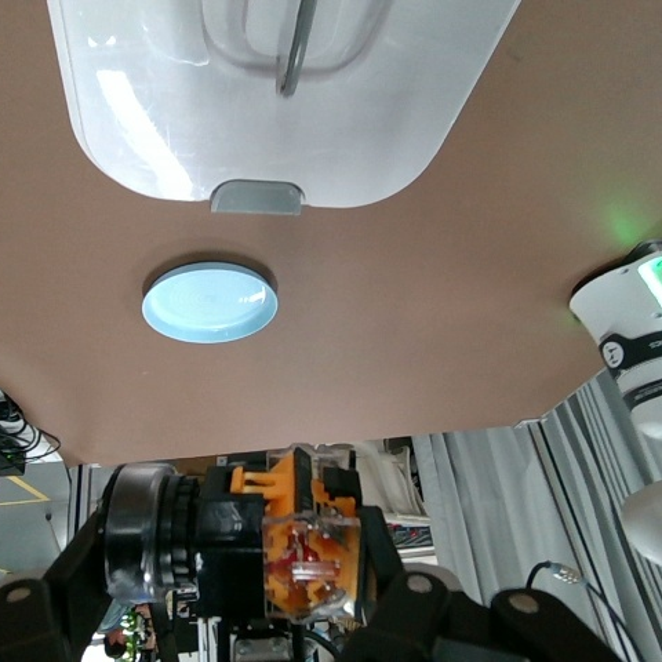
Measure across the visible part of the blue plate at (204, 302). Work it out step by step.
Physical size ≈ 18.1 cm
Edges: (144, 302), (277, 302)
Size in the image = 277 − 144 = 133 px
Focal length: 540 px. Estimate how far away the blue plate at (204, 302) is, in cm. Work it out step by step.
Distance = focal length × physical size / size in the image = 540 × 18.1 / 133 = 73.5 cm
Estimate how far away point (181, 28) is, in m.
0.267
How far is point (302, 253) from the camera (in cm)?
67.5
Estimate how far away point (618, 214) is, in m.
0.679
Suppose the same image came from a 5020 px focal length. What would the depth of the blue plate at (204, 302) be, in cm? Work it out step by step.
Distance = focal length × physical size / size in the image = 5020 × 18.1 / 133 = 683.2 cm
